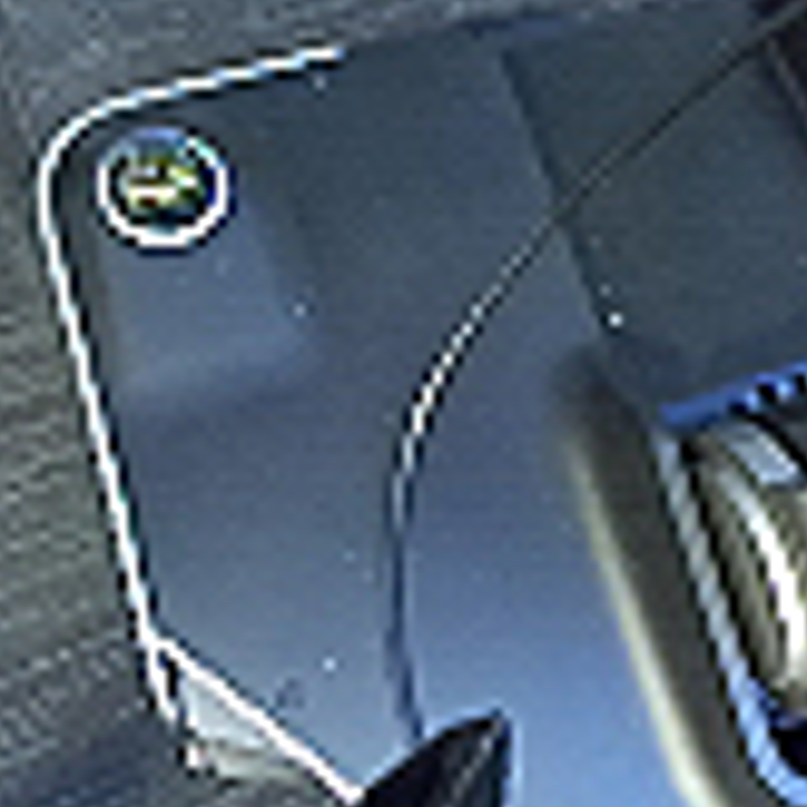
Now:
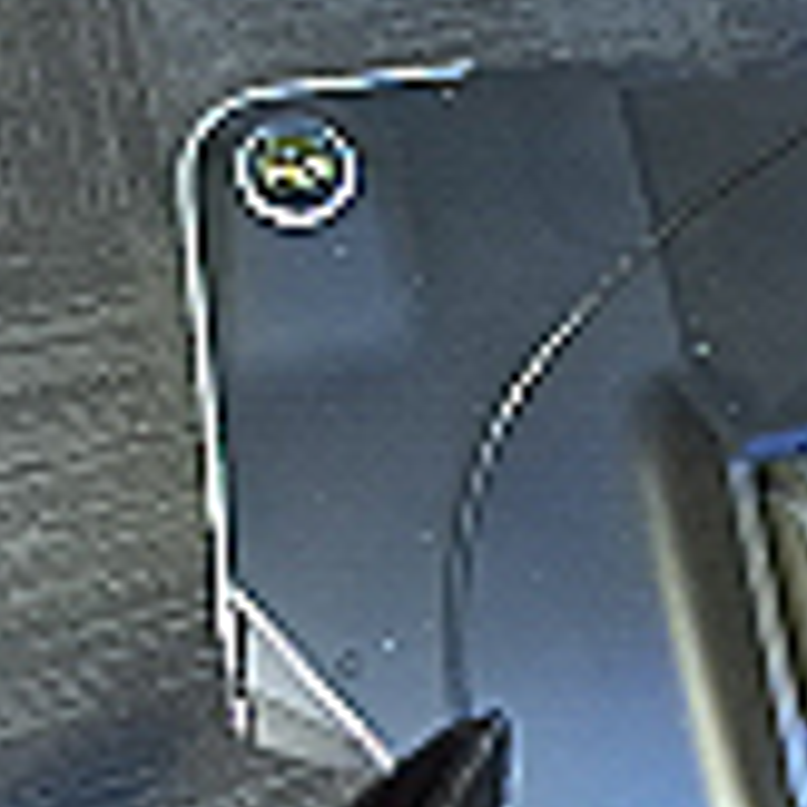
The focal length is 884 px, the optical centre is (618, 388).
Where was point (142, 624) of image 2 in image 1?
[91, 655]
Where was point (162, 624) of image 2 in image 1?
[108, 655]
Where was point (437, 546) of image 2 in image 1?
[365, 563]
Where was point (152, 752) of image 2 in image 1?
[120, 782]
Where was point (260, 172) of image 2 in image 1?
[122, 194]
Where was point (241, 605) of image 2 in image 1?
[170, 654]
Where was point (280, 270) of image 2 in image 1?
[162, 294]
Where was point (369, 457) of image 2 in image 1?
[282, 479]
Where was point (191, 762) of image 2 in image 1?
[164, 784]
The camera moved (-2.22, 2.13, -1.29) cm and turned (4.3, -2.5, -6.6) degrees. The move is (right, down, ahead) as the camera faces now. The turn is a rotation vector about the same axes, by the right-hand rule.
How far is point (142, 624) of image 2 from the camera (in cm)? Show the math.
Same point in image 1: (91, 655)
Lens distortion: small
Corrected for the turn = (91, 655) rotated by (-4.3, 2.5, 6.6) degrees = (100, 660)
Disparity in x = 100 - 142 = -42 px
Pixels from centre = 100 - 618 = -518 px
Depth = (focal length * move right - pixels from centre * move ahead) / disparity = (884 * (-2.22) - (-518) * (-1.29)) / (-42) = (-1962.48 - 668.22) / (-42) = -2630.7 / (-42) = 62.6 cm
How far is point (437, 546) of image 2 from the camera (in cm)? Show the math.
Same point in image 1: (365, 563)
Lens distortion: small
Corrected for the turn = (365, 563) rotated by (-4.3, 2.5, 6.6) degrees = (380, 602)
Disparity in x = 380 - 437 = -57 px
Pixels from centre = 380 - 618 = -238 px
Depth = (focal length * move right - pixels from centre * move ahead) / disparity = (884 * (-2.22) - (-238) * (-1.29)) / (-57) = (-1962.48 - 307.02) / (-57) = -2269.5 / (-57) = 39.8 cm
